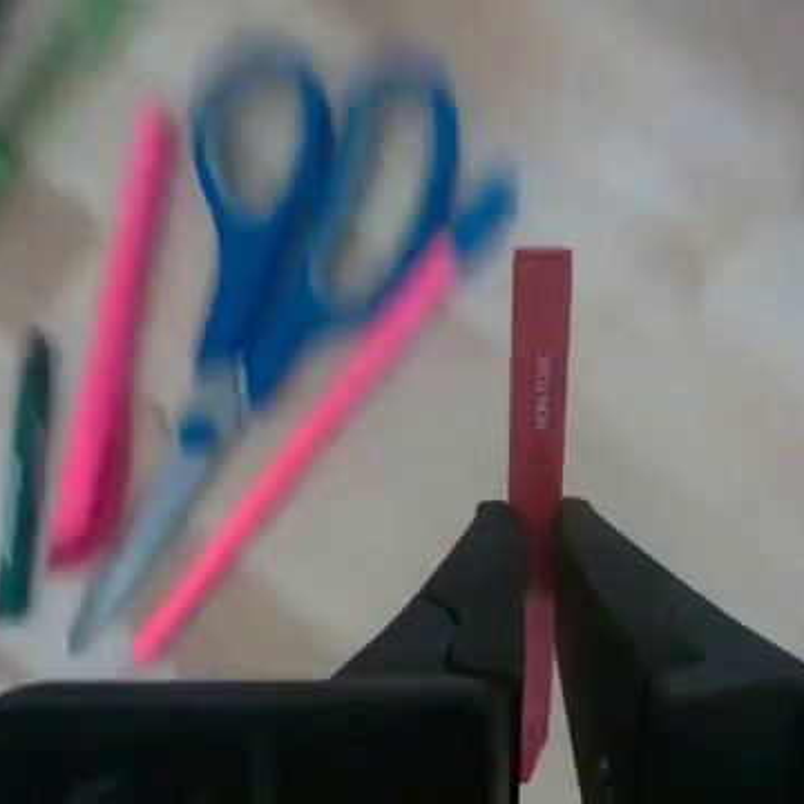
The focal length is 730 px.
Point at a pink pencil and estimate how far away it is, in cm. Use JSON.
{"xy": [94, 458], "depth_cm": 20.8}
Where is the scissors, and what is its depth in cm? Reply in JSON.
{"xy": [280, 304], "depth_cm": 19.9}
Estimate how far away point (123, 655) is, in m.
0.217
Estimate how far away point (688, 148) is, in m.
0.189
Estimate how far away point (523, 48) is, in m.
0.194
